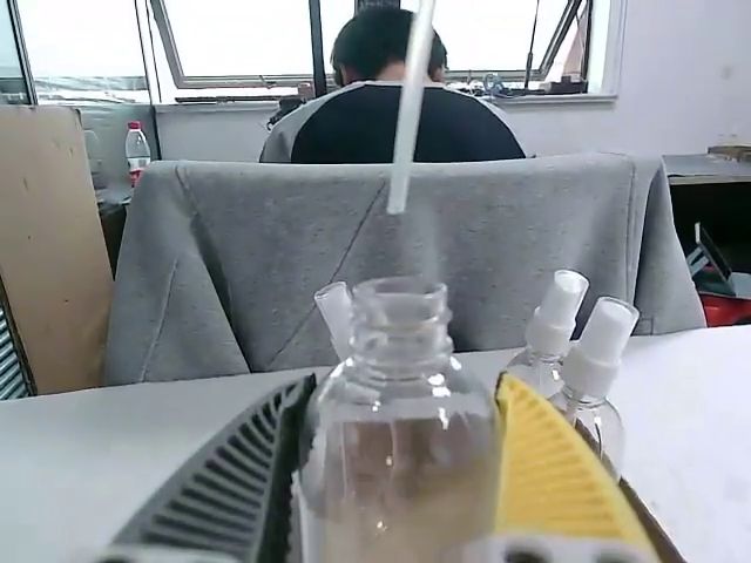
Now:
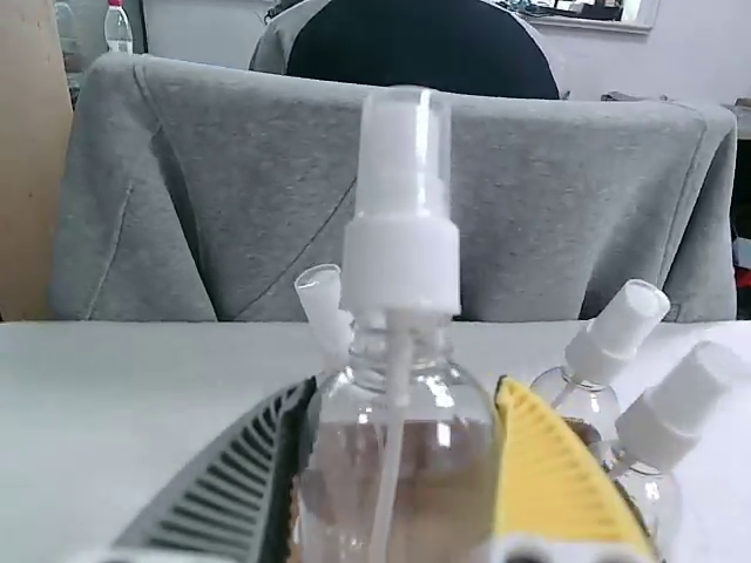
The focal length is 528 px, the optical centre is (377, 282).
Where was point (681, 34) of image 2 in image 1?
[645, 95]
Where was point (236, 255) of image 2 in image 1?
[262, 311]
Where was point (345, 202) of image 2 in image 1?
[349, 256]
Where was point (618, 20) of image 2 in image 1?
[585, 92]
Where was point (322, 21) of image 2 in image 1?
[316, 122]
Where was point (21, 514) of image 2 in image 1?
[103, 530]
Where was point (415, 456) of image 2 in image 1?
moved
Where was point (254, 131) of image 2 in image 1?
[271, 208]
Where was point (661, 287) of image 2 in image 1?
[631, 304]
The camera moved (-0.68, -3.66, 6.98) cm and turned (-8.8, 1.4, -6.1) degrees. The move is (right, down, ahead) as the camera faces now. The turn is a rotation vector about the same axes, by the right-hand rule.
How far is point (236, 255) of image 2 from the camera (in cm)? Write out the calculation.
In image 1: (262, 311)
Lens distortion: small
Corrected for the turn = (262, 311) rotated by (8.8, -1.4, 6.1) degrees = (250, 217)
Disparity in y = 217 - 255 = -38 px
Pixels from centre = 217 - 282 = -65 px
Depth = (focal length * move down - pixels from centre * move ahead) / disparity = (528 * (-3.66) - (-65) * 6.98) / (-38) = (-1932.48 - (-453.7)) / (-38) = -1478.78 / (-38) = 38.9 cm
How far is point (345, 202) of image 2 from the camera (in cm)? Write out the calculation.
In image 1: (349, 256)
Lens distortion: small
Corrected for the turn = (349, 256) rotated by (8.8, -1.4, 6.1) degrees = (343, 170)
Disparity in y = 170 - 202 = -32 px
Pixels from centre = 170 - 282 = -112 px
Depth = (focal length * move down - pixels from centre * move ahead) / disparity = (528 * (-3.66) - (-112) * 6.98) / (-32) = (-1932.48 - (-781.76)) / (-32) = -1150.72 / (-32) = 36.0 cm
